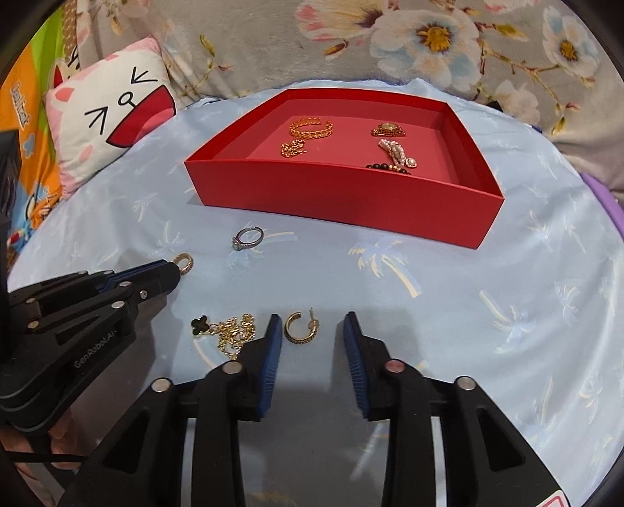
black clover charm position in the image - (x=200, y=325)
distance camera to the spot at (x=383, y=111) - 29 cm
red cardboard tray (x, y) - (x=343, y=195)
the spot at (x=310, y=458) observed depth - 8 cm
